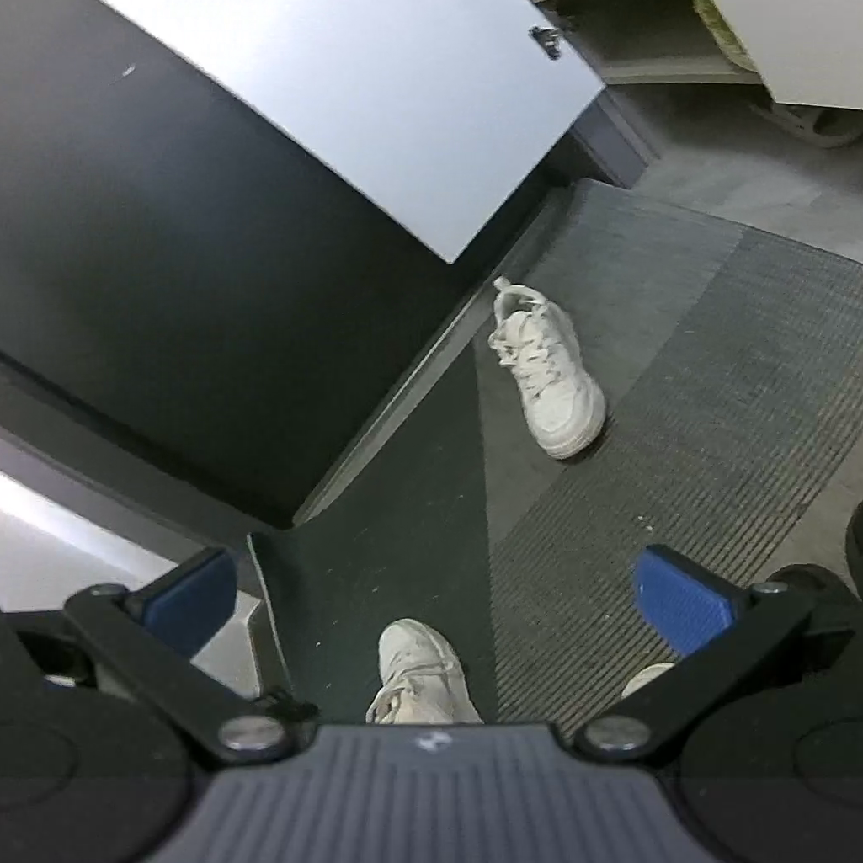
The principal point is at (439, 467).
Please state where the white shoe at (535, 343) is relative to the camera as three numbers (x, y, z) in inches, using axes x right, y down, z forward. -> (5.1, -3.5, 32.1)
x, y, z in inches of the white sneaker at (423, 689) relative to the camera (x right, y down, z forward)? -> (-0.7, 13.0, 27.0)
